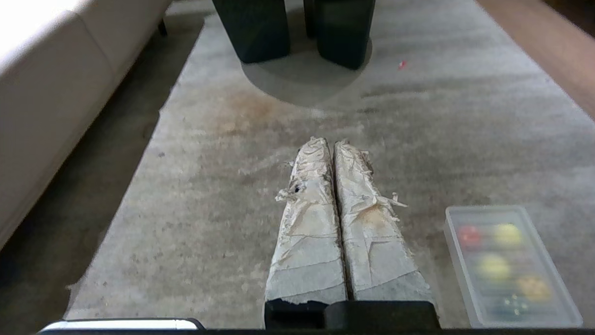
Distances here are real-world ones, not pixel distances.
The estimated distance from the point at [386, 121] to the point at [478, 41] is 0.714m.
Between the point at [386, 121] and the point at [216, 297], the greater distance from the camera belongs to the point at [386, 121].
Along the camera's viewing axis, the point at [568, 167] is 0.892m out.
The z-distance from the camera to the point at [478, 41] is 1.404m.
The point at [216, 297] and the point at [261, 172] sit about 0.400m from each other.
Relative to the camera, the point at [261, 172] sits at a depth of 1.014m.
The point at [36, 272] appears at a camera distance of 0.861m.
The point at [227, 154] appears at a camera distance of 1.085m.
